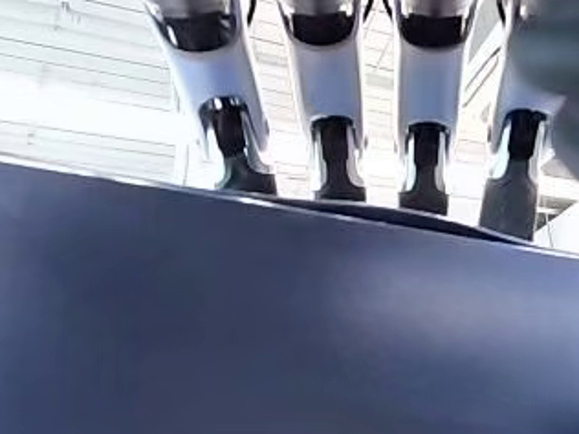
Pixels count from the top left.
Input: Depth estimate for the spot at [576, 271], please. Reply in plain English.
Output: Somewhere near 10.7 cm.
Input: Depth estimate for the spot at [284, 345], please. Reply in plain English.
Output: Somewhere near 8.6 cm.
Input: Depth estimate for the spot at [270, 275], please. Reply in plain English.
Output: Somewhere near 9.2 cm.
Input: Depth estimate for the spot at [116, 433], please. Reply in plain English.
Output: Somewhere near 7.6 cm.
Input: Depth estimate for the spot at [191, 105], please. Reply in plain English.
Output: Somewhere near 13.4 cm.
Input: Depth estimate for the spot at [347, 418], please. Reply in plain English.
Output: Somewhere near 8.2 cm.
Input: What's the camera's distance to the spot at [158, 352]? Reply in plain English.
Output: The camera is 8.2 cm from the spot at [158, 352].
